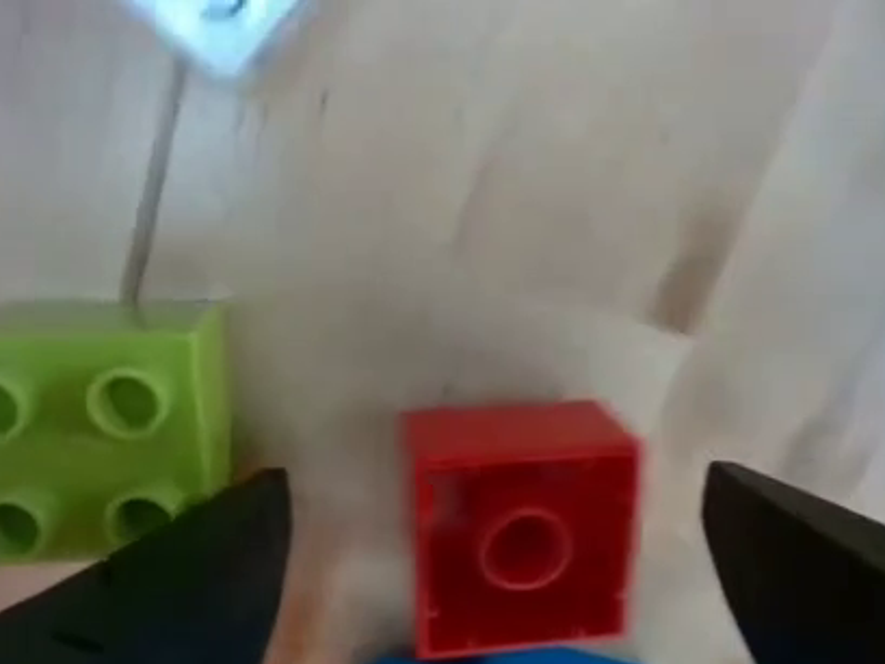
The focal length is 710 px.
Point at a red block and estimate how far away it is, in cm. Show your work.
Position in the image: (524, 468)
Endpoints: (416, 534), (634, 519)
Apparent size = sqrt((634 - 416)^2 + (534 - 519)^2) = 219 px
Physical size ≈ 3.1 cm
Distance from the camera = focal length * physical size / apparent size = 710 * 3.1 / 219 = 10.1 cm
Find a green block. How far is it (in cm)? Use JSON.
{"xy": [83, 388], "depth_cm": 8.7}
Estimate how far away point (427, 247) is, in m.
0.108
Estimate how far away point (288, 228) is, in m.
0.104
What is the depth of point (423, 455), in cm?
9.8
